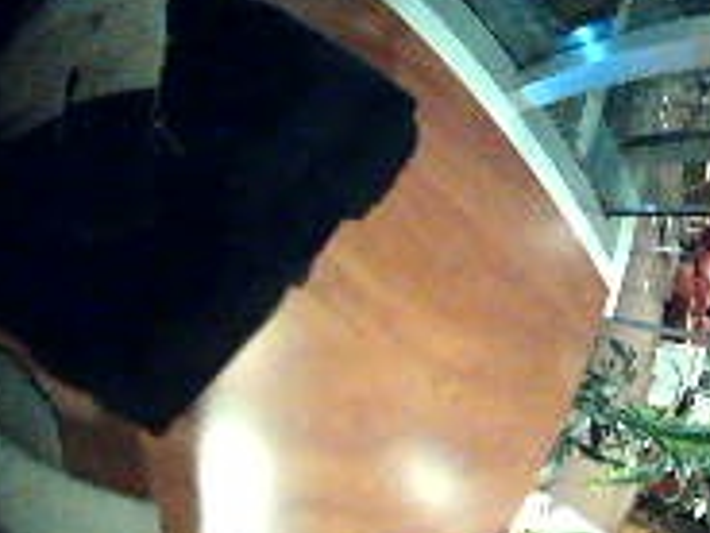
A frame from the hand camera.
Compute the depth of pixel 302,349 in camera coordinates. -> around 25.5 centimeters
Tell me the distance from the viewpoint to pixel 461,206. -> around 30.2 centimeters
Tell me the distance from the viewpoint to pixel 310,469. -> around 25.9 centimeters
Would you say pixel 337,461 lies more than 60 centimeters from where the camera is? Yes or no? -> no
